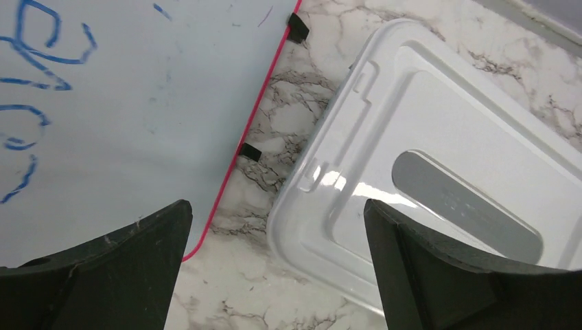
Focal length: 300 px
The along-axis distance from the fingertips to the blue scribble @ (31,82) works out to 0.06 m.
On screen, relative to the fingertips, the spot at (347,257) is lower.
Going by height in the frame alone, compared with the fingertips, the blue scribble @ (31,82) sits higher.
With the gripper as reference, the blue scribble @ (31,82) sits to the left.
